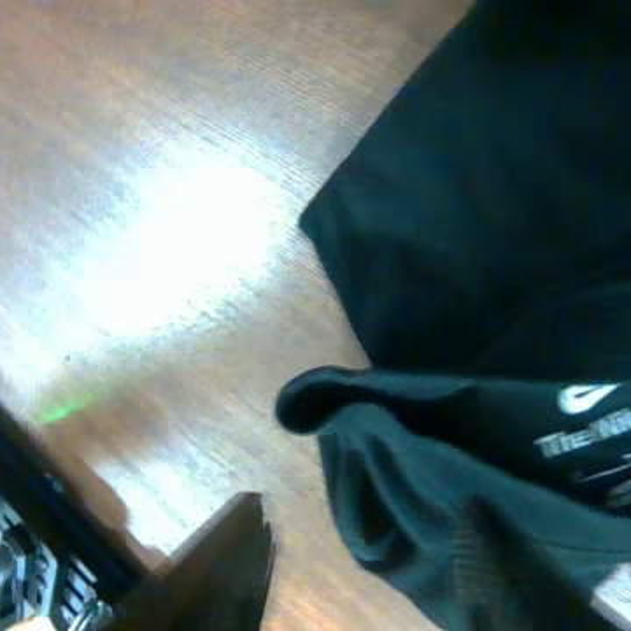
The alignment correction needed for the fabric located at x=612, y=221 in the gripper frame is 6.5 cm to the right and 3.2 cm up.
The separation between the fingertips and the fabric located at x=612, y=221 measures 10.3 cm.
